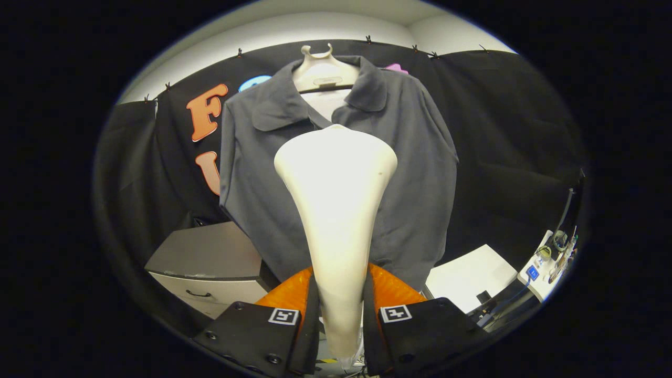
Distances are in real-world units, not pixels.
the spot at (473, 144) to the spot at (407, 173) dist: 94.9 centimeters.
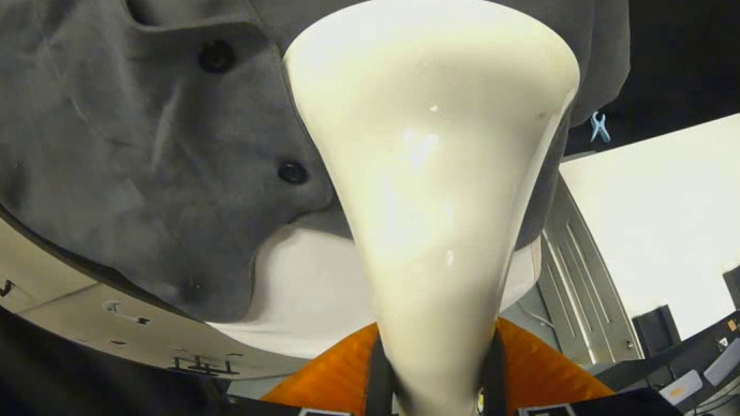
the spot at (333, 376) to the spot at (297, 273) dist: 13.1 centimeters.
